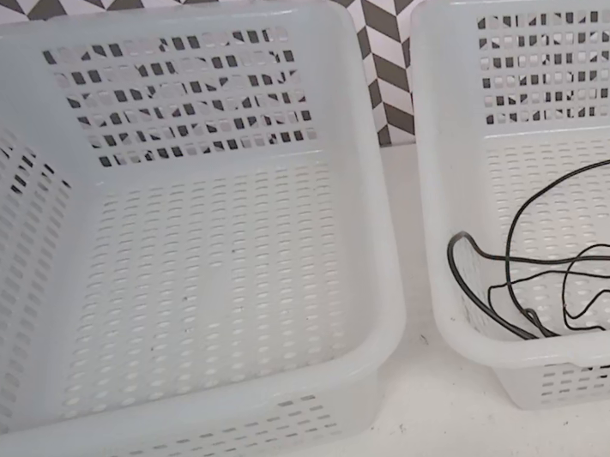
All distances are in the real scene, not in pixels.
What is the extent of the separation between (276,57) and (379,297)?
291 mm

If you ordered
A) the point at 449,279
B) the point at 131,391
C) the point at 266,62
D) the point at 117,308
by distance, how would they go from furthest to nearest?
1. the point at 266,62
2. the point at 117,308
3. the point at 131,391
4. the point at 449,279

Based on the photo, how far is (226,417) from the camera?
0.298 metres

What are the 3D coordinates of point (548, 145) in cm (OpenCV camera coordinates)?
(21.3, -7.8, 51.3)

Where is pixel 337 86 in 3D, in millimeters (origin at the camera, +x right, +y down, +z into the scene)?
(30, -97, 490)

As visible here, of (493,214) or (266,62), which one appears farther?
(266,62)

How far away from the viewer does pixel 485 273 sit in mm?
425

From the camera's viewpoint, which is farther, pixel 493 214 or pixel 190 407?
pixel 493 214

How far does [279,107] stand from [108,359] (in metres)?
0.232

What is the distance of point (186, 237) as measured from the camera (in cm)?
52.8

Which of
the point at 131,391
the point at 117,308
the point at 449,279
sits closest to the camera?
the point at 449,279

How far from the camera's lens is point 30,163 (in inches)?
22.03

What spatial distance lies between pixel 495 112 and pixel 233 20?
0.208 meters

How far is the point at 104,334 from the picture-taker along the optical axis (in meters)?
0.473

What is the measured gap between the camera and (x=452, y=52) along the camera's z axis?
51.2cm

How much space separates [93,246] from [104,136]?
97 millimetres

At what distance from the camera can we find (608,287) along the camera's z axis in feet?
1.270

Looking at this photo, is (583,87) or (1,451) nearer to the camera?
(1,451)

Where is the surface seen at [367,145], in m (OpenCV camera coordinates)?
(0.040, -0.047, 0.381)

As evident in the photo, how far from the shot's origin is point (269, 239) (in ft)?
1.670

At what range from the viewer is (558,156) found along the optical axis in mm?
501

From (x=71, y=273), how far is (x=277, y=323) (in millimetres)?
153

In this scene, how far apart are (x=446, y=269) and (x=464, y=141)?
25.8cm
